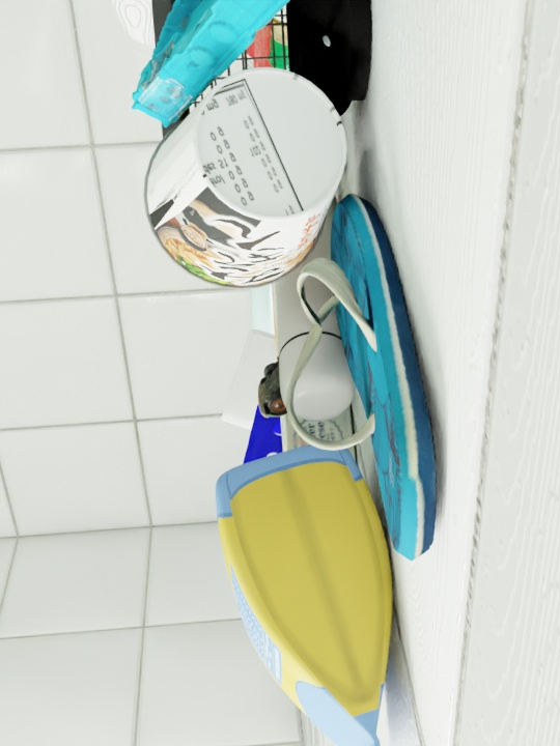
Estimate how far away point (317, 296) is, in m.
0.679
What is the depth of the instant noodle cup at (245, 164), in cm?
57.8
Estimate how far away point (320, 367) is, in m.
0.812
